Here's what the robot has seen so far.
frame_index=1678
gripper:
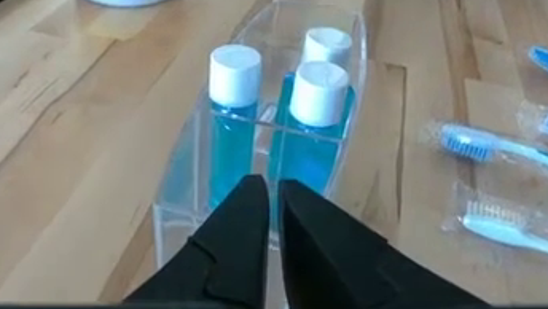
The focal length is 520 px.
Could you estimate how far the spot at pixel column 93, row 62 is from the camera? Its depth is about 0.377 meters.
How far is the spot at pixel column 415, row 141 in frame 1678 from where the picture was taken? It's roughly 0.348 meters from the lens.
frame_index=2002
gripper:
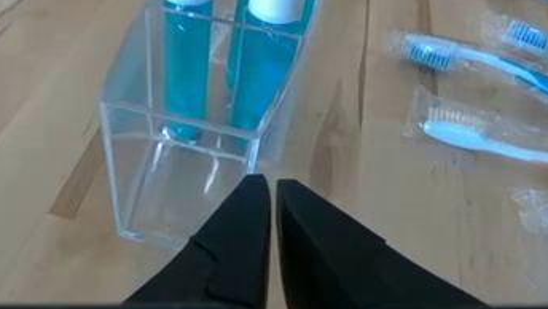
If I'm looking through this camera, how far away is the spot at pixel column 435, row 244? Depth: 0.240 meters.
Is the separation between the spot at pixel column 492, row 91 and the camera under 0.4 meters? yes
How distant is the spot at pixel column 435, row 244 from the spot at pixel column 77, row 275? Estimated: 0.154 meters.
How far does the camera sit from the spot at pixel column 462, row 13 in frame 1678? About 0.506 meters.
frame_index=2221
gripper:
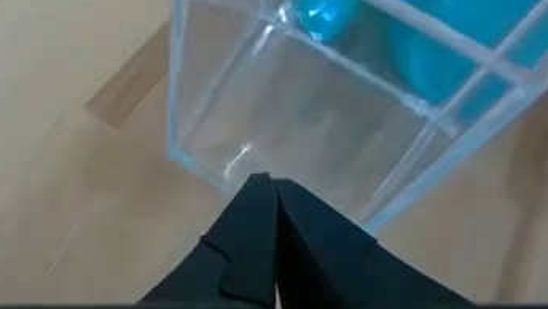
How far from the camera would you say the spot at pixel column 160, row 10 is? Maybe 0.158 meters.
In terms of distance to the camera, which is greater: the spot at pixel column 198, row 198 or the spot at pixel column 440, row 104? The spot at pixel column 440, row 104 is the more distant one.
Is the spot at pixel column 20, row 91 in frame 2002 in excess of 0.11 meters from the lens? yes
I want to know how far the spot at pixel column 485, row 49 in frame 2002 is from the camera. The camera is 0.319 meters from the spot at pixel column 485, row 49 in frame 2002.
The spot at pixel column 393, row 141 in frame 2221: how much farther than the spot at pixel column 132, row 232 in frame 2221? That's about 0.028 meters.
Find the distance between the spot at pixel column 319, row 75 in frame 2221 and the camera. About 0.158 meters from the camera.
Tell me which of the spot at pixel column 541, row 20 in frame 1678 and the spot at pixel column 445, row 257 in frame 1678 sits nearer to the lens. That's the spot at pixel column 445, row 257 in frame 1678.
